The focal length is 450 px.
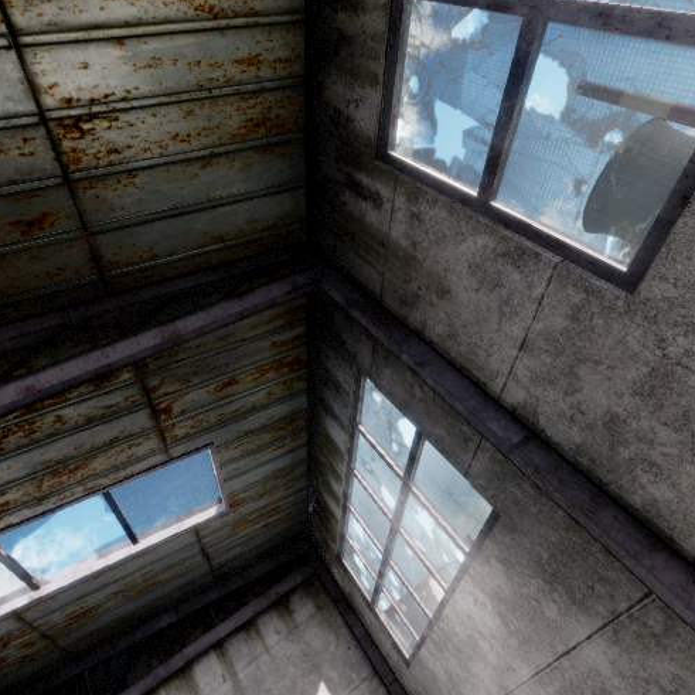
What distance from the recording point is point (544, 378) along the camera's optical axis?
10.2 ft

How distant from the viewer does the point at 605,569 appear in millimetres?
3408

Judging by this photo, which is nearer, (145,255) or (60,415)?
(145,255)

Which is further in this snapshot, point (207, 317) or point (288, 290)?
point (288, 290)

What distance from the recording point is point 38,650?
25.4ft

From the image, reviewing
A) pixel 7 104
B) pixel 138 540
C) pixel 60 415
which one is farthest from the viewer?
pixel 138 540

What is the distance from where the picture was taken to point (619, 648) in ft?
11.9

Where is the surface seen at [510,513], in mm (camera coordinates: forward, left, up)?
(4021, -1338, -1360)

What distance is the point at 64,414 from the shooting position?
4.82 meters

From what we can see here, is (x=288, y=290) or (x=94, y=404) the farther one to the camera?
(x=94, y=404)

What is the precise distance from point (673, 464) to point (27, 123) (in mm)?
4635

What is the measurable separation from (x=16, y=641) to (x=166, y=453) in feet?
14.4

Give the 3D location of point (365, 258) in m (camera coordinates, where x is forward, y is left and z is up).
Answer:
(4.19, -0.16, 0.84)

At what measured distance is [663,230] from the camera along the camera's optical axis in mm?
2221

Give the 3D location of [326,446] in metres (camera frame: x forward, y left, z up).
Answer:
(7.15, 0.35, -1.50)

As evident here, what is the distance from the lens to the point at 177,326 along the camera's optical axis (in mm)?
3947

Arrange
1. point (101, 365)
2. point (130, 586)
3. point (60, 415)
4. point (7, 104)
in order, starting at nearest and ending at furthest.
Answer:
1. point (7, 104)
2. point (101, 365)
3. point (60, 415)
4. point (130, 586)

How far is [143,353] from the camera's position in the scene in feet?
12.2

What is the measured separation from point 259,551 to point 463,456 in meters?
7.02

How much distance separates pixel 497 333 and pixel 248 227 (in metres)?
2.66

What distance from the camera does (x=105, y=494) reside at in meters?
6.14

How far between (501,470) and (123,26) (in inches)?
173

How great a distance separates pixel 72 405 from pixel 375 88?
14.4 ft
